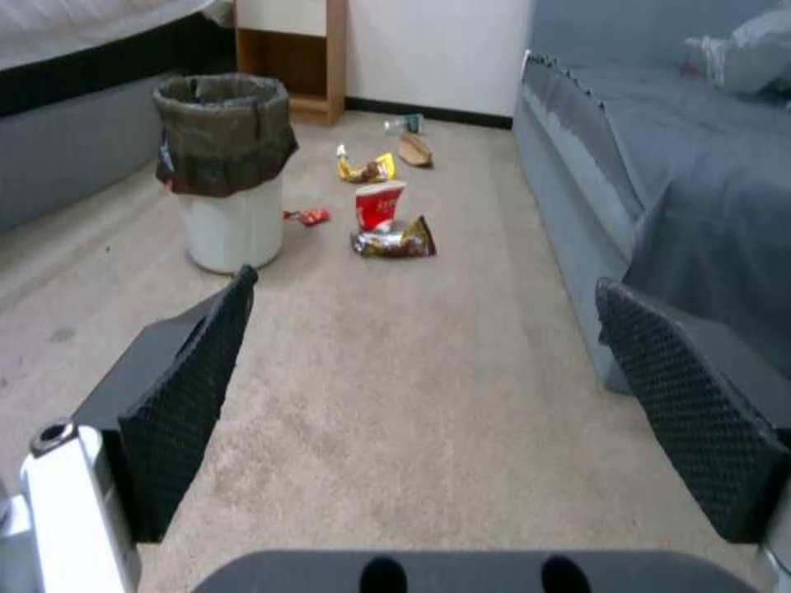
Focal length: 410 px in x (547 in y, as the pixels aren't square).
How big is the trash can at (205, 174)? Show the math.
Real span ≈ 24.5 cm
Opposite edges: (156, 176), (280, 171)
Apparent span = sqrt((280 - 156)^2 + (176 - 171)^2) = 124 px
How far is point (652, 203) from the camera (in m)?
0.506
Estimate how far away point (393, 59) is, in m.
1.892
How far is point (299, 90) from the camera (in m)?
1.912
